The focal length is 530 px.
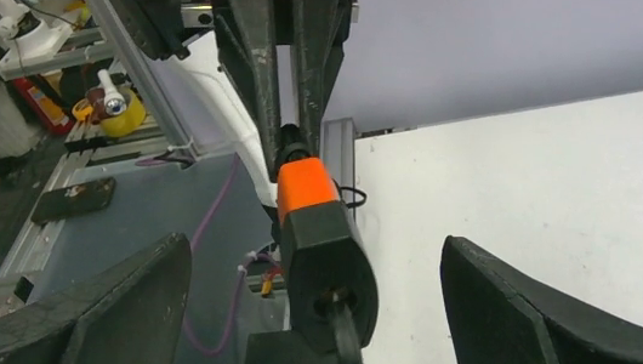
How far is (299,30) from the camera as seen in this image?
0.185m

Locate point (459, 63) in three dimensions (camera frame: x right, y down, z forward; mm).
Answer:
(211, -182, 807)

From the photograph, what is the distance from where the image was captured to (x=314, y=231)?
13.1 centimetres

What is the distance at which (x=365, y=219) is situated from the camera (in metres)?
0.739

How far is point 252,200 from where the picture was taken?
0.821 meters

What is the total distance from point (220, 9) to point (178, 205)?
0.680 m

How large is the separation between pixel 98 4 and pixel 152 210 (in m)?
0.326

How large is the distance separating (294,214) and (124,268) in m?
0.044

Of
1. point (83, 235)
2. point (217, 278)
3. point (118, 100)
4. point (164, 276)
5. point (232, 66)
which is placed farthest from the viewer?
point (118, 100)

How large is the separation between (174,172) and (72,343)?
0.866 metres

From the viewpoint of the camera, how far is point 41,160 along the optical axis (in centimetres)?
258.3

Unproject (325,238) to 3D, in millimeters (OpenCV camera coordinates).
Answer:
(1, 14, 129)

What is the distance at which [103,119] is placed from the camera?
102.0 centimetres

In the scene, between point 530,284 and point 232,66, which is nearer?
point 530,284

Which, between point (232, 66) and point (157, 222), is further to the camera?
point (157, 222)

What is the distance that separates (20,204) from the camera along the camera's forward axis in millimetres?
2376

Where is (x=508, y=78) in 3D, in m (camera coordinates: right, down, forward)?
(0.294, -0.163, 0.822)

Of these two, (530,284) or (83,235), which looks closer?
(530,284)

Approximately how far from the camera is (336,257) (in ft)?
0.424

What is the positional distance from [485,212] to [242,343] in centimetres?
35.5

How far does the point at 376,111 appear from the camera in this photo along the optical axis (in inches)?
34.51

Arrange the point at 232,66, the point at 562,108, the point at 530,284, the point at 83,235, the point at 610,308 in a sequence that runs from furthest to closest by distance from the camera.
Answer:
the point at 83,235, the point at 562,108, the point at 610,308, the point at 232,66, the point at 530,284

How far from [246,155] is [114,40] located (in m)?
0.339
